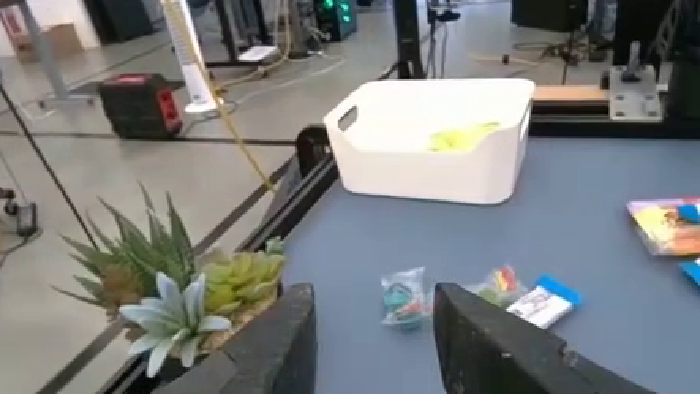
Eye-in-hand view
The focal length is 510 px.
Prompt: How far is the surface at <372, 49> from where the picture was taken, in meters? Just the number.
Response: 4.40

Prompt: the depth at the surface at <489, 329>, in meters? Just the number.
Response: 0.08

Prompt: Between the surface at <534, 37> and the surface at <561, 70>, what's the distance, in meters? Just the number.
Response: 0.71

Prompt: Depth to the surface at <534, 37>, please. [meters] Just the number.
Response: 3.84

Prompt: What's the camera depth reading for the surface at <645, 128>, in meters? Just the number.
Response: 0.56

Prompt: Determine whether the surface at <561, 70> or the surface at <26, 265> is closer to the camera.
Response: surface at <26, 265>

